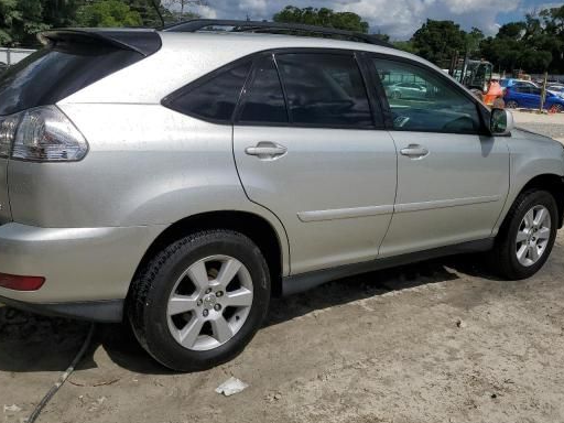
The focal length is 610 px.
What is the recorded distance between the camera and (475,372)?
134 inches

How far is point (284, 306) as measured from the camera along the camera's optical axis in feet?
13.7

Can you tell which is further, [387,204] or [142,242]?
[387,204]

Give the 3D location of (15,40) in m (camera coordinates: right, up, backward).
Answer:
(-17.09, 11.00, -38.53)

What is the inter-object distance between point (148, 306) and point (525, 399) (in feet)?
6.43

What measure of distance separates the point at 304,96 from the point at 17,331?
2.13m

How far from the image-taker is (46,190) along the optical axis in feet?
8.40

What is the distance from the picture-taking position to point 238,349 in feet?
10.9

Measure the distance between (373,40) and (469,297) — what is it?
6.55 ft

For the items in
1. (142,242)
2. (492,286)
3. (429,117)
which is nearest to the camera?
(142,242)

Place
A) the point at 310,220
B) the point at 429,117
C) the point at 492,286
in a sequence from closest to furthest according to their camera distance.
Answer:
the point at 310,220 < the point at 429,117 < the point at 492,286

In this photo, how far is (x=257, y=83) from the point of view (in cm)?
320

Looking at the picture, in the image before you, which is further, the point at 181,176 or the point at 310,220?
the point at 310,220

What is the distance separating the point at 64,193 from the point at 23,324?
140cm

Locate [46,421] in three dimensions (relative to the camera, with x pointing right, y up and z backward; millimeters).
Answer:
(-1046, -932, -2721)

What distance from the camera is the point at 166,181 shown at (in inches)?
110

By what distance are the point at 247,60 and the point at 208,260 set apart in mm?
1064

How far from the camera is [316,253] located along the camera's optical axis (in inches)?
137

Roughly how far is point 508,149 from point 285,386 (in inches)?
95.9

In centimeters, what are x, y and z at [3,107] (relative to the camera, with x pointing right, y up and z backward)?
(-132, 49, -286)

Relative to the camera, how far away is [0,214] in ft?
8.92

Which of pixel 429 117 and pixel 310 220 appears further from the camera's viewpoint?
pixel 429 117

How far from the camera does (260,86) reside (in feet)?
10.5
